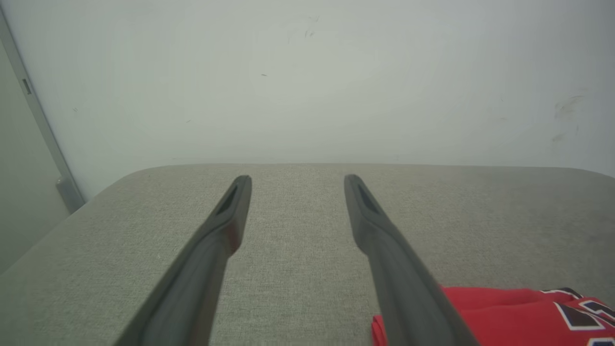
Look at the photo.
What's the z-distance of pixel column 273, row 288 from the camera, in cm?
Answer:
24.1 centimetres
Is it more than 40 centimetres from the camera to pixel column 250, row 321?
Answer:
No
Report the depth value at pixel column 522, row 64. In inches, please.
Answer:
22.6 inches
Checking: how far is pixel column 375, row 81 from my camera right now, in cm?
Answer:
59.3 centimetres
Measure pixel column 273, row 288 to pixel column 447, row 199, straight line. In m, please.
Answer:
0.304 metres
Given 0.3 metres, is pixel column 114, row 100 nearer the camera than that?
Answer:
No
